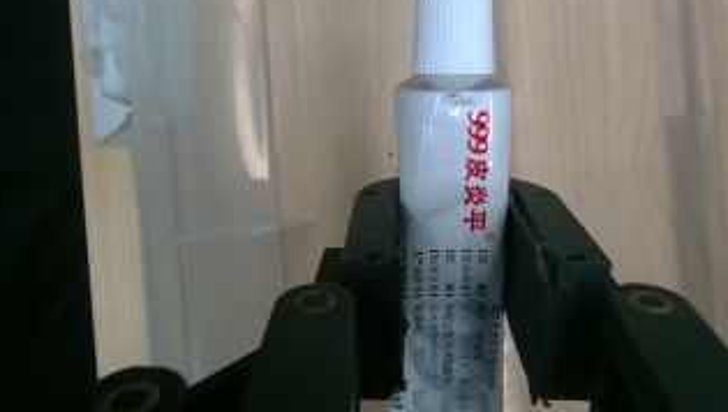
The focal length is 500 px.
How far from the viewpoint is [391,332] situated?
0.257 feet

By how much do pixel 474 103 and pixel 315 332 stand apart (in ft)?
0.150

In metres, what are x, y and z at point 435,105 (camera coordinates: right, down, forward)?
(0.012, -0.017, 0.085)

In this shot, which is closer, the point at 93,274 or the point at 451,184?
the point at 451,184

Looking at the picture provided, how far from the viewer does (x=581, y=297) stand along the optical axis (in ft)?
0.236

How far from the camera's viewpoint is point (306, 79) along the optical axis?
202mm

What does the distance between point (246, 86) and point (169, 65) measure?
3.1cm

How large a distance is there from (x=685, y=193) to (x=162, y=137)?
0.703ft

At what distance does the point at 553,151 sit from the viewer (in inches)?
7.88

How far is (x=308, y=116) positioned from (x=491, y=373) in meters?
0.136

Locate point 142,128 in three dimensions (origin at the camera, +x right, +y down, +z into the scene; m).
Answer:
(-0.086, -0.031, 0.204)

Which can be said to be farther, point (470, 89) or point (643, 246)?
point (643, 246)

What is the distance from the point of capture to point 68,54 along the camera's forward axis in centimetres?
21.7

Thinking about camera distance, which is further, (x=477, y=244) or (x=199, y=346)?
(x=199, y=346)

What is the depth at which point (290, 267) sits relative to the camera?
0.667ft

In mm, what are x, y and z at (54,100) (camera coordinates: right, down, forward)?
(-127, -43, 216)

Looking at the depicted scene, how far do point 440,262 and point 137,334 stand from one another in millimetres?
158

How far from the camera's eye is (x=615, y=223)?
20.0 centimetres

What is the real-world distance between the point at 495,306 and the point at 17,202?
20.4cm

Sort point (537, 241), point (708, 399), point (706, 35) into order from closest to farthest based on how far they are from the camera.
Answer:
1. point (708, 399)
2. point (537, 241)
3. point (706, 35)

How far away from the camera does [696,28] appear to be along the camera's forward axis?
0.649 feet

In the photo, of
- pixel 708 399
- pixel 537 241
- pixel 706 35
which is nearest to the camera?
pixel 708 399

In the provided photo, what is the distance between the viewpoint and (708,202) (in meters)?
0.198
